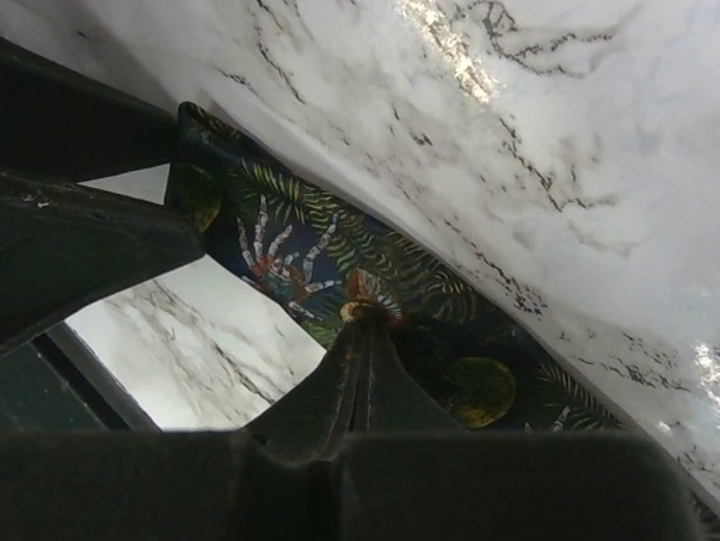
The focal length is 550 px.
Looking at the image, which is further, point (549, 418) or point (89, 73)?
point (89, 73)

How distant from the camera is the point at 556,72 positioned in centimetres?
10.4

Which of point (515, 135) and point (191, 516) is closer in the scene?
point (191, 516)

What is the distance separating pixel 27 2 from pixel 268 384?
0.135 m

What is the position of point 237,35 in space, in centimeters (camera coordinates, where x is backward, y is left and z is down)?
(-13.3, 2.9, -5.7)

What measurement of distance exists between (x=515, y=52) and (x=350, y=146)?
44mm

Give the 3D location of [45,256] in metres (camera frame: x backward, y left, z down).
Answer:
(-0.114, 0.064, -0.003)

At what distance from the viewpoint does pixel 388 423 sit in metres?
0.082

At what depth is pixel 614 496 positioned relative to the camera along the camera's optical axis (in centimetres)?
3.1

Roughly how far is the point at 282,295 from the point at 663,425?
101 mm

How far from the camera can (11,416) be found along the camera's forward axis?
293 mm

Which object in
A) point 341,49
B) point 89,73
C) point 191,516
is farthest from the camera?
point 89,73

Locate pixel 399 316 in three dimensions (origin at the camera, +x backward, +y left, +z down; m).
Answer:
(-0.138, -0.010, 0.011)

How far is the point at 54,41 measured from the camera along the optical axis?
0.532 feet

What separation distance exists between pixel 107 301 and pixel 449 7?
164 millimetres

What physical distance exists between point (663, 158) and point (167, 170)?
0.430ft

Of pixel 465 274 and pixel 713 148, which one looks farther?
pixel 465 274

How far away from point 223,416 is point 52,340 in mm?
103

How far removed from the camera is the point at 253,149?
0.143 m

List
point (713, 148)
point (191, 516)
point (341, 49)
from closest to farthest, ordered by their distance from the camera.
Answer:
point (191, 516)
point (713, 148)
point (341, 49)

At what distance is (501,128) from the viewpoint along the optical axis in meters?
0.114

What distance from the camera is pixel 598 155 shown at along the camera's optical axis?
107mm

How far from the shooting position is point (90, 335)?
8.90 inches
